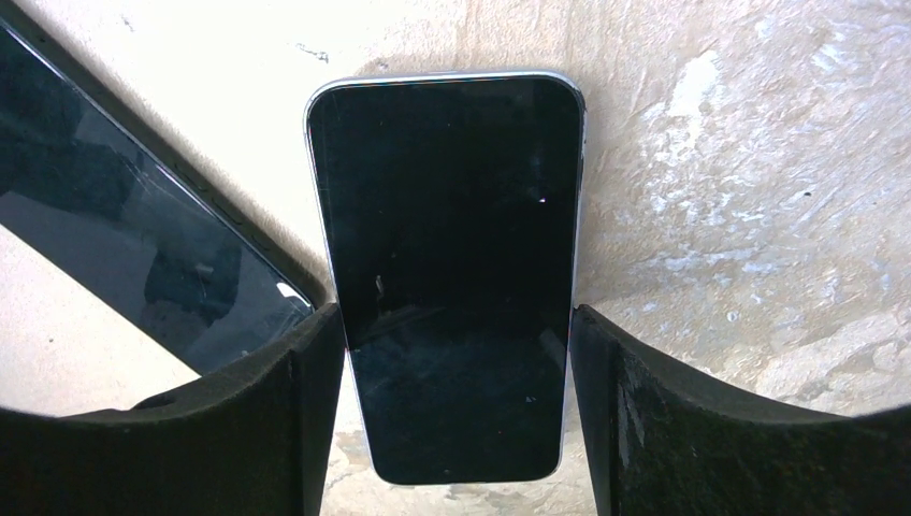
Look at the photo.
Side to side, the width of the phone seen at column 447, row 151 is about 6.9 cm.
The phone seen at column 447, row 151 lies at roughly 11.7 cm from the camera.
